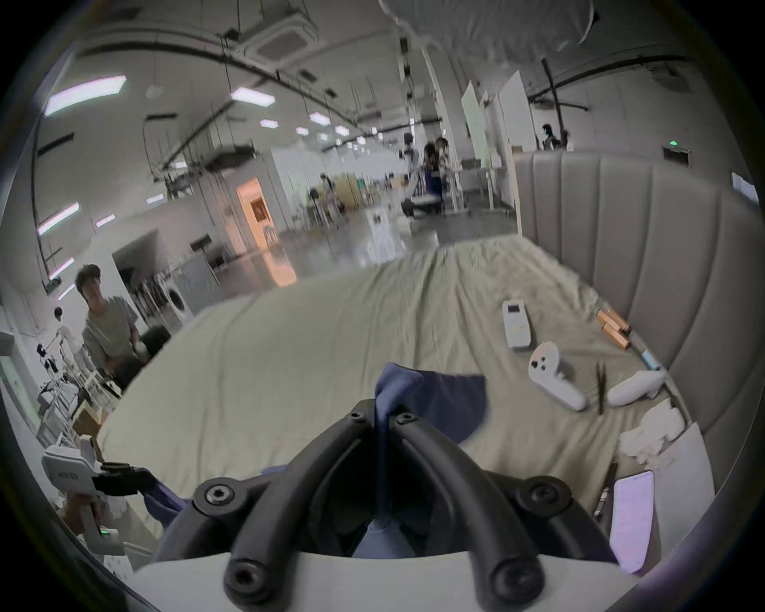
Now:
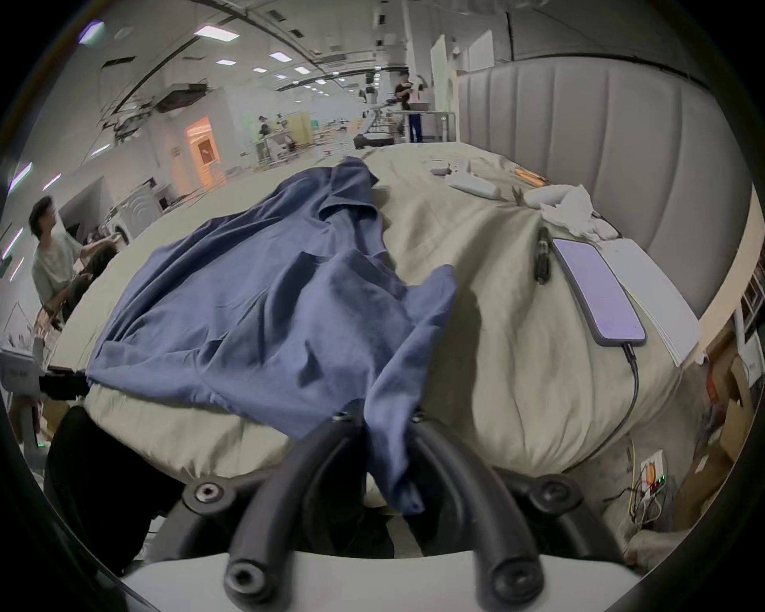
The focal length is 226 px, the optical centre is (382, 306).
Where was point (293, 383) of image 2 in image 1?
out of view
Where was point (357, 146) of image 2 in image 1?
[406, 211]
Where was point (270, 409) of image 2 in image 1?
out of view
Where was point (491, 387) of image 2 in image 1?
out of view
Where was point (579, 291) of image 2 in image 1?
out of view
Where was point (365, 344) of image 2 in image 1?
out of view
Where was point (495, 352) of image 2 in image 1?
out of view
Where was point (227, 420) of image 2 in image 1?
out of view
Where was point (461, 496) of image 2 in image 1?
on the gripper
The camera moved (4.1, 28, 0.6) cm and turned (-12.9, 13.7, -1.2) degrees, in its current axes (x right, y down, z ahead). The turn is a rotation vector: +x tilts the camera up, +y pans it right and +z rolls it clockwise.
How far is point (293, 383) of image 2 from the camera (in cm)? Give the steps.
Match in image 1: out of view, so can't triangulate
Depth by eye ~ 12.5 cm
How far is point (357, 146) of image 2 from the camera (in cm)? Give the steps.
Match in image 1: (406, 211)
Lens distortion: too large to triangulate
Depth by eye ~ 326.2 cm
